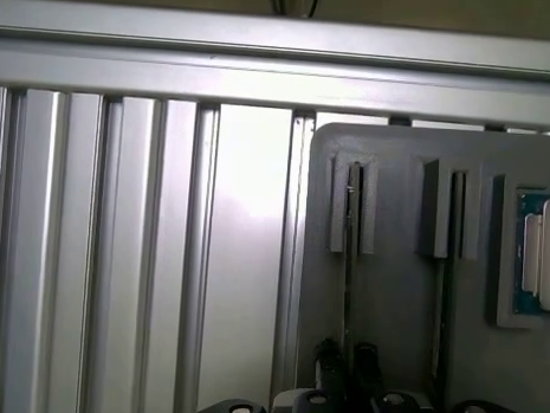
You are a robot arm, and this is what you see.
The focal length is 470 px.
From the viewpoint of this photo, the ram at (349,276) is 17.6 centimetres away.
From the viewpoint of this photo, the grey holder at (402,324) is 17.7 centimetres away.
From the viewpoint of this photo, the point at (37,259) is 19.6 centimetres away.
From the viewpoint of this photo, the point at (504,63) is 18.6 centimetres away.
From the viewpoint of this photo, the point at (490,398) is 17.4 centimetres away.
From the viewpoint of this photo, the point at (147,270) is 19.5 centimetres away.
